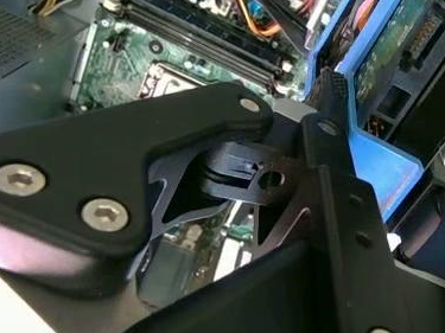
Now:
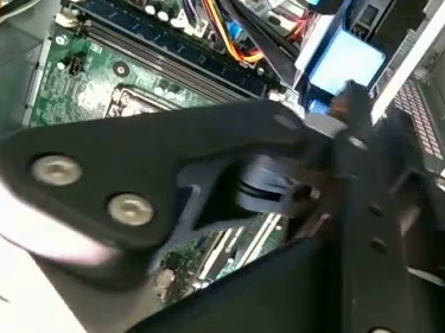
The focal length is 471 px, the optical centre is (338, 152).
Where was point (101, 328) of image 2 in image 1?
on the gripper
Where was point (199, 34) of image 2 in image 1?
[224, 13]
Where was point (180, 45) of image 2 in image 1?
[207, 24]
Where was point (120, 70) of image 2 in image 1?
[155, 48]
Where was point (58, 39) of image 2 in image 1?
[104, 22]
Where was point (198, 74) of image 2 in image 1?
[222, 48]
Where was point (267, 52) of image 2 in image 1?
[282, 25]
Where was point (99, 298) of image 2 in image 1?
on the gripper
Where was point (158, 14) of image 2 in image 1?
out of view
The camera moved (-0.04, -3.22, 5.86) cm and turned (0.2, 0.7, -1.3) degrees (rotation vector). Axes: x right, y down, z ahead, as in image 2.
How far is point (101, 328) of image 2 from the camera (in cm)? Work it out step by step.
Match in image 1: it moves with the camera, so can't triangulate
Depth by eye ≈ 6.1 cm
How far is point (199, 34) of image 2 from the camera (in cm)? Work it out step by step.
Match in image 1: (224, 13)
Lens distortion: small
With the camera's turn undone = (224, 13) rotated by (-0.2, -0.7, 1.3) degrees = (221, 12)
Disparity in x = 221 - 199 = 22 px
Pixels from centre = 221 - 338 = -117 px
Depth = (focal length × move right - pixels from centre × move ahead) / disparity = (471 × (-0.04) - (-117) × 5.86) / 22 = (-18.84 - (-685.62)) / 22 = 666.78 / 22 = 30.3 cm
